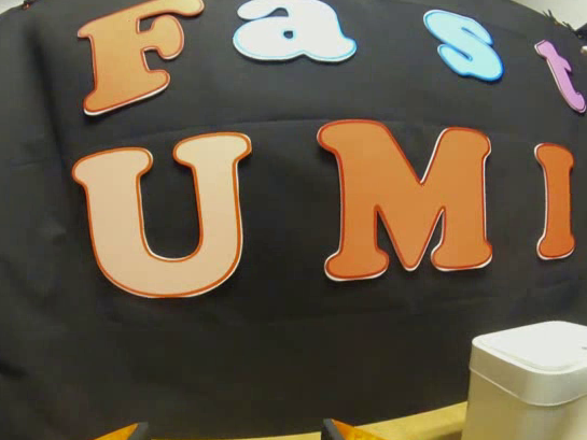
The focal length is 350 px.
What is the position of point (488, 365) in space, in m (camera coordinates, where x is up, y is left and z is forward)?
(-0.200, -0.273, 0.372)

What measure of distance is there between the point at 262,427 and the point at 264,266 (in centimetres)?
35.2

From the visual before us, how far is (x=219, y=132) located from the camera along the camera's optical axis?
1.894 feet

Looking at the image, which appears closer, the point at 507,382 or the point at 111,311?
the point at 507,382

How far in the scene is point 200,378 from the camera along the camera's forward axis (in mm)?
528

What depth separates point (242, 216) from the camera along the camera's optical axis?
568 mm

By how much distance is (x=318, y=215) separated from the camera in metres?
0.58

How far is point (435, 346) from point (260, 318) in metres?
0.34

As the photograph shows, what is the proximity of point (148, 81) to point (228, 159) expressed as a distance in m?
0.25

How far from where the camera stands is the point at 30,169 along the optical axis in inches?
20.83

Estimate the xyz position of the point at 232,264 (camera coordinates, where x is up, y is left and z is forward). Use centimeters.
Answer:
(-8.2, 10.1, 55.7)

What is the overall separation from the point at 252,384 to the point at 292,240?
29.9cm

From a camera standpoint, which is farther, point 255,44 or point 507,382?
point 255,44

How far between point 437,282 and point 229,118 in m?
0.49

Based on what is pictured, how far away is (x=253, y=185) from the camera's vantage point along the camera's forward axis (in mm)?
576

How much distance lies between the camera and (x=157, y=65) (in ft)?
1.92

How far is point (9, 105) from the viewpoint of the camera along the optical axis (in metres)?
0.52

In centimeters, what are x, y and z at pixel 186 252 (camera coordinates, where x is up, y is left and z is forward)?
(-6.0, 17.8, 55.5)

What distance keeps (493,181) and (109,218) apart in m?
0.71

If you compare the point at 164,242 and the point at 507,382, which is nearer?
the point at 507,382

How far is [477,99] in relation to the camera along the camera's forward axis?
2.094ft
